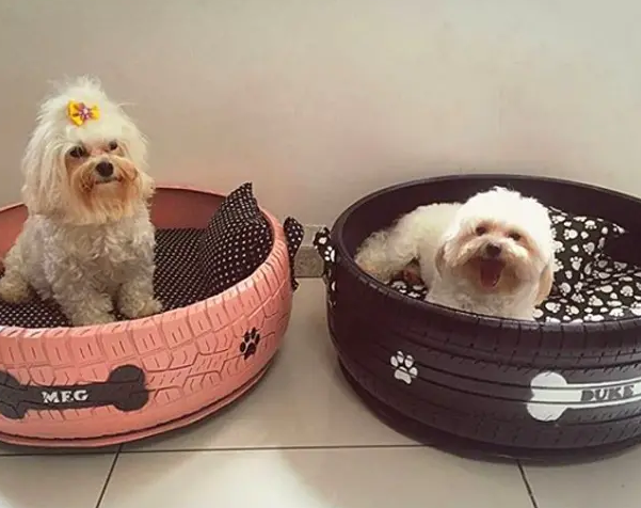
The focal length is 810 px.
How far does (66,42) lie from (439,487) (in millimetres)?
1468

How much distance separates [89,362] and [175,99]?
2.99 feet

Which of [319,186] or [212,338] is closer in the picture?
[212,338]

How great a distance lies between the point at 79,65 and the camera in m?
2.17

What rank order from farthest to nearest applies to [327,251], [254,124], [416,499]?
[254,124], [327,251], [416,499]

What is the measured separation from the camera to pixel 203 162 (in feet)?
7.62

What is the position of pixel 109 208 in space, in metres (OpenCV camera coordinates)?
(-0.48, -0.10, 1.84)

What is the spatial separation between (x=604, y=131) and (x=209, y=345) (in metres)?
1.30

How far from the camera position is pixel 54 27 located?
213 cm

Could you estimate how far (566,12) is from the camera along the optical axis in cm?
213

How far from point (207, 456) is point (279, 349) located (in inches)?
17.2

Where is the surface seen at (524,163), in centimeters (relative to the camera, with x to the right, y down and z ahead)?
(58, -26, 233)

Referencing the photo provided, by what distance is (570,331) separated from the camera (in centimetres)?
150

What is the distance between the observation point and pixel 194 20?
2122 mm

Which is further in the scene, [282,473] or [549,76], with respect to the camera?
[549,76]

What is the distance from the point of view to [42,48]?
2.15 metres

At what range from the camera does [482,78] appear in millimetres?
2200

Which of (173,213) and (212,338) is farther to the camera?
(173,213)

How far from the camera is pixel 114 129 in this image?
1.81m

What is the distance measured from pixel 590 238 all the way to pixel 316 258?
30.8 inches

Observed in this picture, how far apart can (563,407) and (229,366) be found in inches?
27.2

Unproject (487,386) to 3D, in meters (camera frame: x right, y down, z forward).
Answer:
(0.32, 0.26, 1.57)

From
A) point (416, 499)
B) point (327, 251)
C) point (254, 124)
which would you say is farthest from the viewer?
point (254, 124)
